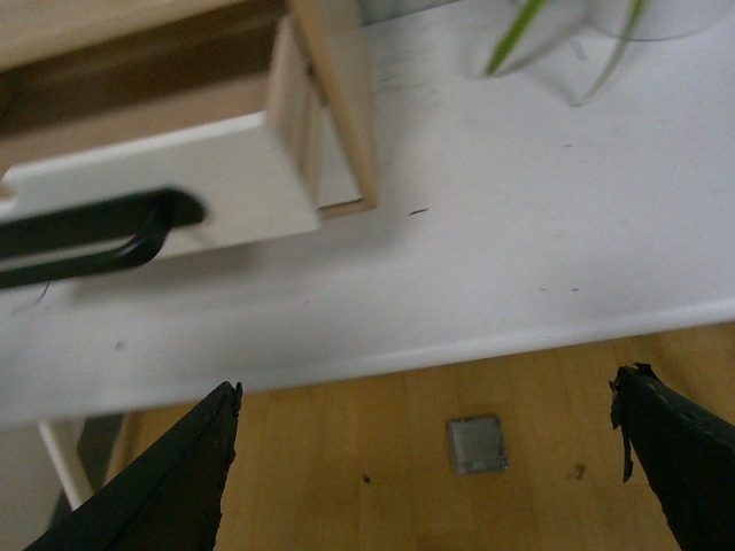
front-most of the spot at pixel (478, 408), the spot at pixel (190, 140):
The spot at pixel (190, 140).
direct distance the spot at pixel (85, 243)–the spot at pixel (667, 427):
25.8 centimetres.
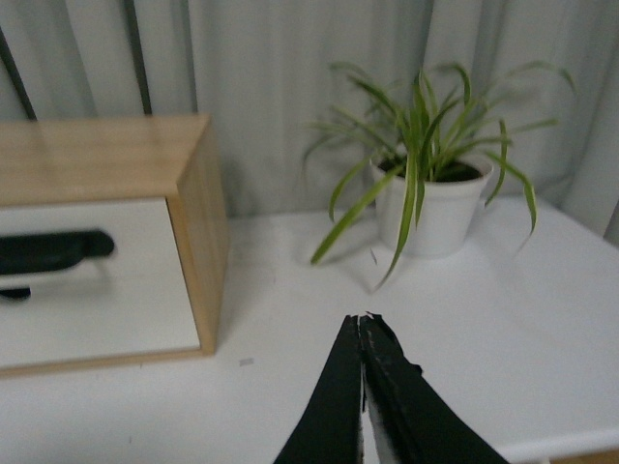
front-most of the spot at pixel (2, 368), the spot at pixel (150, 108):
The spot at pixel (2, 368).
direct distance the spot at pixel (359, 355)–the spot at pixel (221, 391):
35.9 centimetres.
